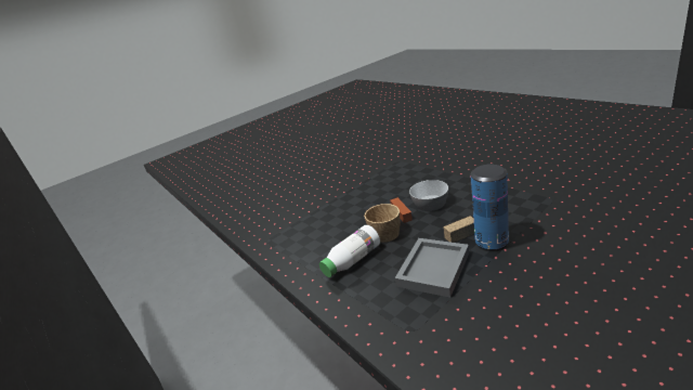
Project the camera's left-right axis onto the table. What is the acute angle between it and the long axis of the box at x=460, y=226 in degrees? 21
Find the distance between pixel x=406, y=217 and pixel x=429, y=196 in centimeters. 9.6
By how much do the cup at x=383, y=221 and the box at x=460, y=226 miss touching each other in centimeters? 7.9
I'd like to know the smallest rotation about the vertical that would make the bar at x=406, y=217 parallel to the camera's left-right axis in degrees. 74
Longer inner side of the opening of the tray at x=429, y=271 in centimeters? 8.9
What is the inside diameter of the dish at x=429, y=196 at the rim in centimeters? 7.4
